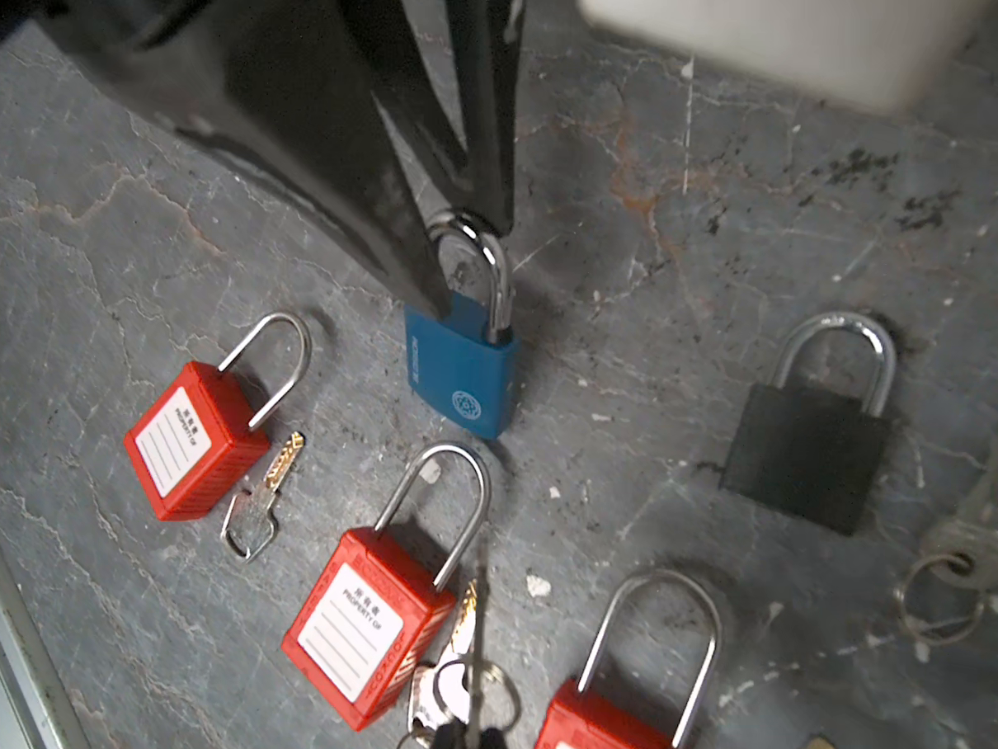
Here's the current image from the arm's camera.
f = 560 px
Q1. Which edge of the photo, left or right, is the black padlock at pixel (812,436) farther from?
1. left
2. right
A1. 1

Q2. Looking from the camera, where would a wedge on the black padlock at pixel (812,436) stop it from drifting sideways into the key at pixel (251,522), right or left?
1. left
2. right
A2. 1

Q3. In a depth map coloured red for near and blue for far, would the black padlock at pixel (812,436) be redder than the key at pixel (251,522)?
1. yes
2. no
A3. 1

Q4. Rebuilding this photo as paper cutout layers, should the black padlock at pixel (812,436) be placed in front of the key at pixel (251,522)?
1. no
2. yes
A4. 2

Q5. Numbering the items starting from the image's left edge, which gets number 1, the key at pixel (251,522) or the blue padlock at pixel (461,350)?
1. the key
2. the blue padlock
A5. 1

Q6. With image rows numbered from the top starting at zero, is the row number of the key at pixel (251,522) larger than that of the blue padlock at pixel (461,350)?
1. no
2. yes
A6. 2

